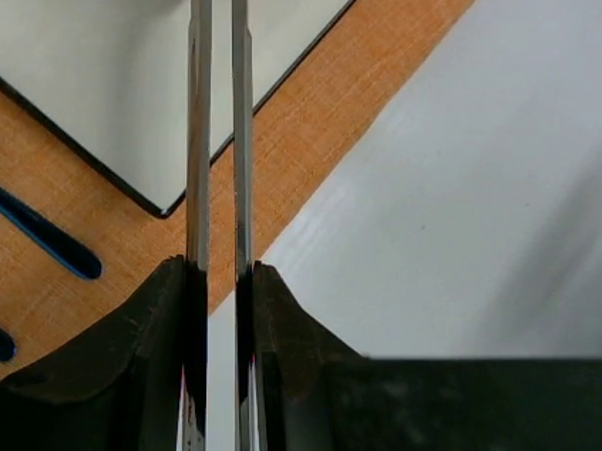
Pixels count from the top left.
How far back is the surface at (218,209) relative to the surface at (76,69), as seen by the camera? 4.8 cm
How far back is the surface at (352,212) relative to the surface at (291,154), as seen by the camera? 4.3 cm
How far back is the surface at (456,73) relative to the surface at (229,32), as seen by the camera? 9.0 cm
Range to the surface at (335,70)? 24.9 cm
How far is the surface at (456,73) located from the surface at (76,69)? 20.3 cm
